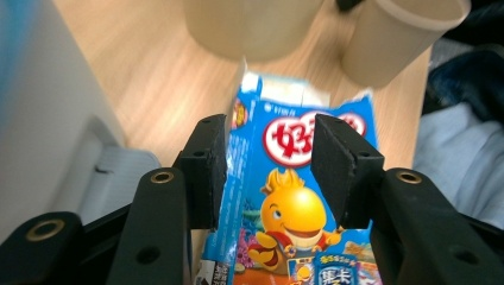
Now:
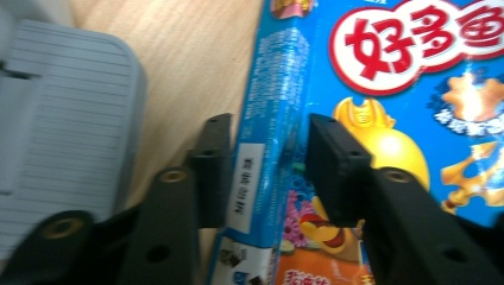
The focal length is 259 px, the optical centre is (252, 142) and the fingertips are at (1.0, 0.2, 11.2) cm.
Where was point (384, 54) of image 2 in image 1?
[295, 142]
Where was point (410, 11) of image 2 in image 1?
[309, 118]
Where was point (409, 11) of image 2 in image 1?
[308, 118]
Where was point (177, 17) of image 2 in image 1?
[179, 135]
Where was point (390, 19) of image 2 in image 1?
[298, 123]
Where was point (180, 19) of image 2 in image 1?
[180, 136]
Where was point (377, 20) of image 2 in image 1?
[291, 123]
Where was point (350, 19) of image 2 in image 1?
[274, 123]
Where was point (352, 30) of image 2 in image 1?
[276, 129]
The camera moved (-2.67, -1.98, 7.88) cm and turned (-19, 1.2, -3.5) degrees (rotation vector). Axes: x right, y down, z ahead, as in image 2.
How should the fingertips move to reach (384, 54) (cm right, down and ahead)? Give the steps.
In image 1: (295, 142)
Lens distortion: small
Without the rotation = (295, 142) rotated by (19, -1.2, 3.5) degrees = (294, 56)
Shift in x = 294 - 384 = -90 px
Pixels from centre = 294 - 252 = 42 px
Depth = (focal length · move right - pixels from centre · move ahead) / shift = (259 · (-2.67) - 42 · 7.88) / (-90) = (-691.53 - 330.96) / (-90) = -1022.49 / (-90) = 11.4 cm
Right of the camera = (x - centre x) · depth / focal length = (384 - 252) · 11.4 / 259 = 5.8 cm
Down from the camera = (y - centre y) · depth / focal length = (54 - 142) · 11.4 / 259 = -3.9 cm
From the fingertips = (right, down, depth) - fingertips = (5.8, -3.9, 11.4) - (1.0, 0.2, 11.2) = (4.8, -4.1, 0.2) cm
Between the fingers? no
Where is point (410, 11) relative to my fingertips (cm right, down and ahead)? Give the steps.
In image 1: (309, 118)
Lens distortion: small
Without the rotation = (309, 118) rotated by (19, -1.2, 3.5) degrees = (312, 29)
Shift in x = 312 - 410 = -98 px
Pixels from centre = 312 - 252 = 60 px
Depth = (focal length · move right - pixels from centre · move ahead) / shift = (259 · (-2.67) - 60 · 7.88) / (-98) = (-691.53 - 472.8) / (-98) = -1164.33 / (-98) = 11.9 cm
Right of the camera ≈ 7.4 cm
Down from the camera ≈ -6.2 cm
From the fingertips = (right, down, depth) - fingertips = (7.4, -6.2, 11.9) - (1.0, 0.2, 11.2) = (6.4, -6.4, 0.7) cm
Between the fingers? no
